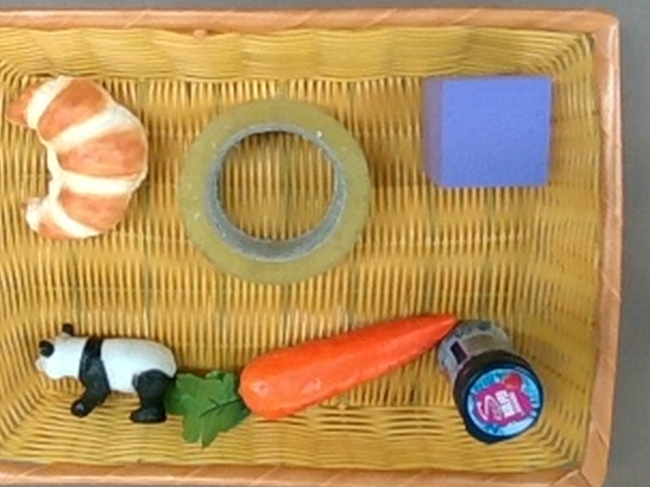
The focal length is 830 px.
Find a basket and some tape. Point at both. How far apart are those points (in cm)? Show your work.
Basket: at (524, 260), depth ≈ 53.4 cm
Tape: at (247, 256), depth ≈ 49.5 cm
Difference in the image plane ≈ 17.7 cm
Depth difference = 53.4 - 49.5 = 3.9 cm
Straight-line distance = √(difference in the image plane² + depth difference²) = √(17.7² + 3.9²) = 18.1 cm
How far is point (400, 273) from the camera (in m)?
0.54
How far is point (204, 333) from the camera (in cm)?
55.4
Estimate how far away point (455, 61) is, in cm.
50.3
